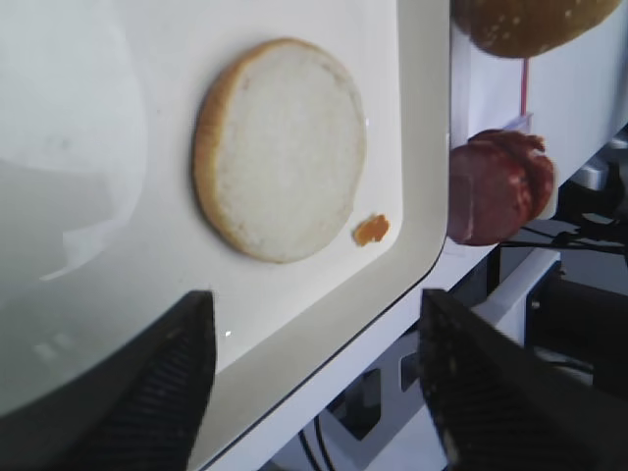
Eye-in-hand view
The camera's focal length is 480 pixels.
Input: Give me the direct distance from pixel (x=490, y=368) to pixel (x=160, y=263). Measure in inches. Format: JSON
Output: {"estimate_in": 4.6}
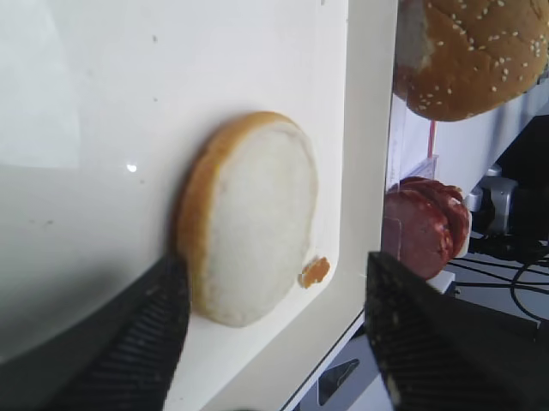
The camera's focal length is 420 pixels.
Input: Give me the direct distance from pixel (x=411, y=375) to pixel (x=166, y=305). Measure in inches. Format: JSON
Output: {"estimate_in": 2.2}
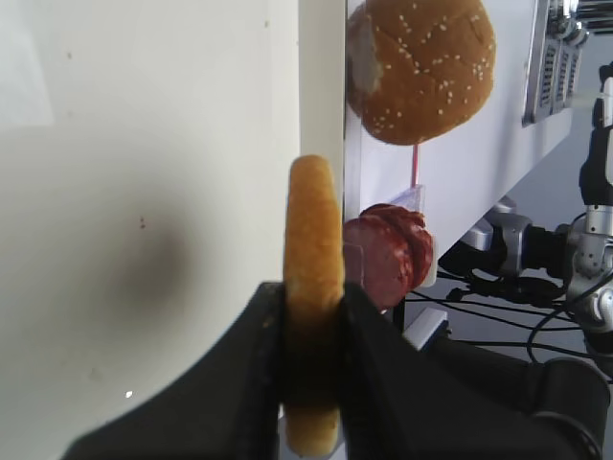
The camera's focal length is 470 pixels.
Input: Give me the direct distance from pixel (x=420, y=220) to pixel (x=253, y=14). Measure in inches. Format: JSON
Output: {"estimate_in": 6.2}
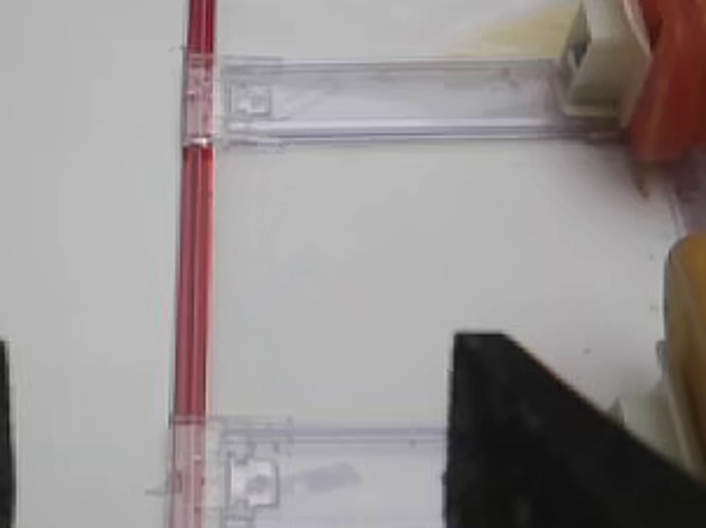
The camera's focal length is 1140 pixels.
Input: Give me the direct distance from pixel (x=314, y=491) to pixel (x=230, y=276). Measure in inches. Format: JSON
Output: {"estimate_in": 3.0}
